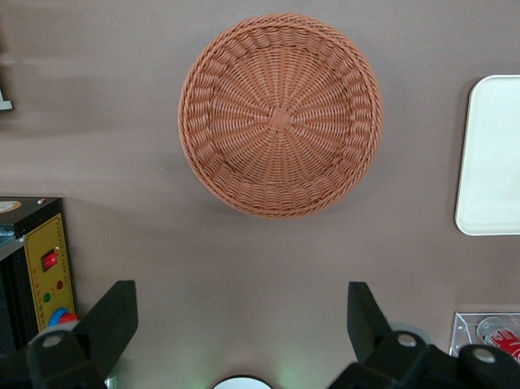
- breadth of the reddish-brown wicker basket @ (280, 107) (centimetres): 29
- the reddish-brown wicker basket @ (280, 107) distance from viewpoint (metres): 0.55
